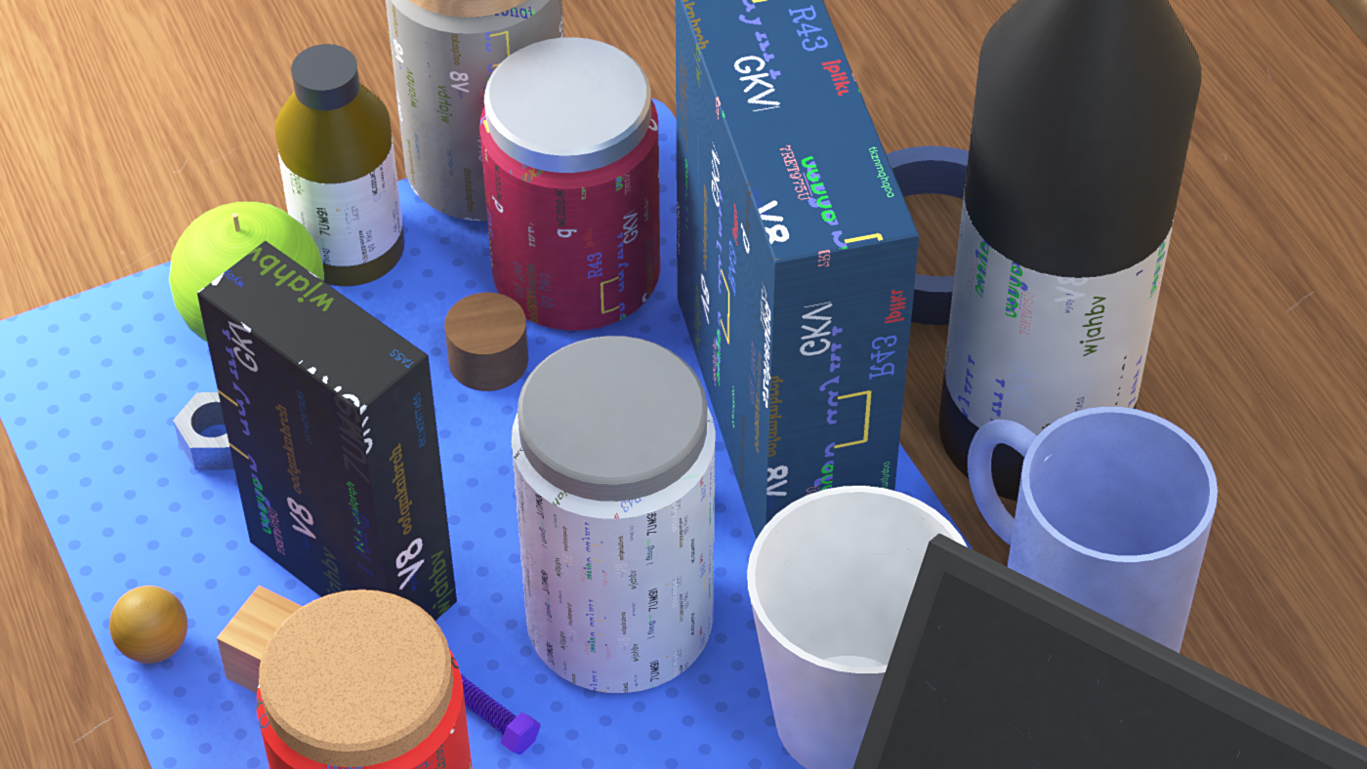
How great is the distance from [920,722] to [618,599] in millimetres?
167

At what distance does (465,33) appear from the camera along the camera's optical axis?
4.095 feet

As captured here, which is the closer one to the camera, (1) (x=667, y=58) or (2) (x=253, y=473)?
(2) (x=253, y=473)

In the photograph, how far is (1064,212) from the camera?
1.09 metres

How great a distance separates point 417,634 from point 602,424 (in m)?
0.11

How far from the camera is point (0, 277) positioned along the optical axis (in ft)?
4.37

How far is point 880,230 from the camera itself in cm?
107.5

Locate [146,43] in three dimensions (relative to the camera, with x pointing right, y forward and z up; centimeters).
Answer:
(-28.0, 143.4, 17.8)

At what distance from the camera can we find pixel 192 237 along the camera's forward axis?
1.27 m

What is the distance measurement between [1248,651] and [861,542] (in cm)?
18.7

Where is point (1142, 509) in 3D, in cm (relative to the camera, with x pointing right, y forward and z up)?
(19.8, 118.2, -5.4)

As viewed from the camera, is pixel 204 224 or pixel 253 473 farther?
pixel 204 224

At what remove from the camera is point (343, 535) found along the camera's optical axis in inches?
45.26

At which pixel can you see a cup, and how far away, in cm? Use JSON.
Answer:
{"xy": [835, 610], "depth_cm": 116.7}

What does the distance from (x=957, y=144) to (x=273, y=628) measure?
444mm

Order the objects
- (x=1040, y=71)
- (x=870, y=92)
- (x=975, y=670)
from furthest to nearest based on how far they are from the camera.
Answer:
(x=870, y=92)
(x=1040, y=71)
(x=975, y=670)

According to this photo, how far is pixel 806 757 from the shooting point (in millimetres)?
1148

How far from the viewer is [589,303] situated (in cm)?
128.8
